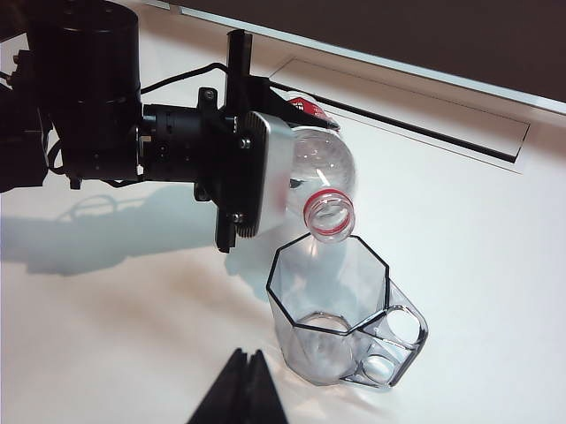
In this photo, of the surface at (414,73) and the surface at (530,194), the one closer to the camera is the surface at (530,194).
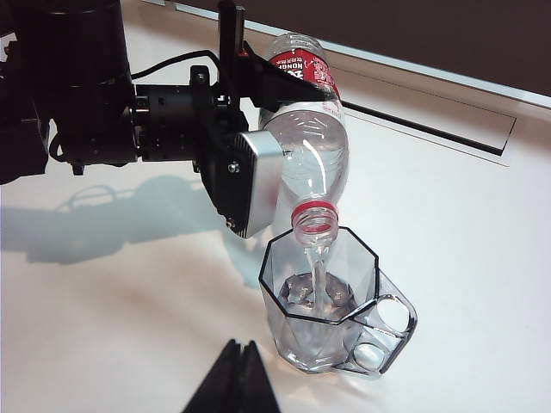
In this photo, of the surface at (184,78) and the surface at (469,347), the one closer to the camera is the surface at (469,347).
